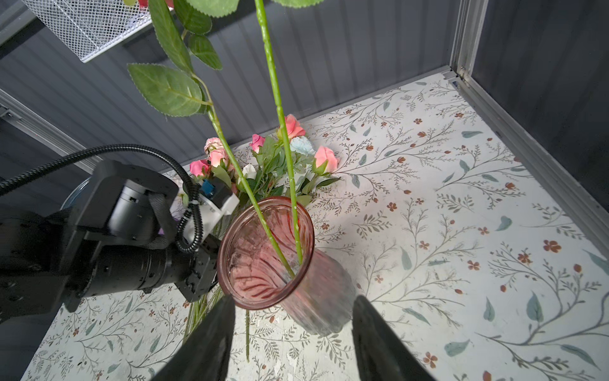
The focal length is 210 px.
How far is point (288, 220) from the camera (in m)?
0.223
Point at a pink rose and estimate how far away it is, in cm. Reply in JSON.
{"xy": [324, 155], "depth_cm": 46.9}
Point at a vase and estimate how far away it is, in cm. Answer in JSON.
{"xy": [250, 269], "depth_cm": 22.1}
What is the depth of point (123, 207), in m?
0.195
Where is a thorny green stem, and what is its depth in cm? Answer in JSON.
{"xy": [212, 114], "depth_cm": 19.3}
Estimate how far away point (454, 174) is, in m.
0.381
